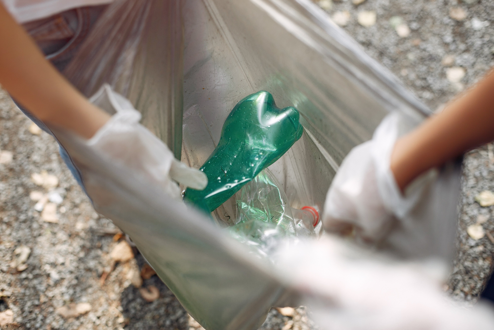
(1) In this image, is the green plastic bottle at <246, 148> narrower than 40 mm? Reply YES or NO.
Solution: NO.
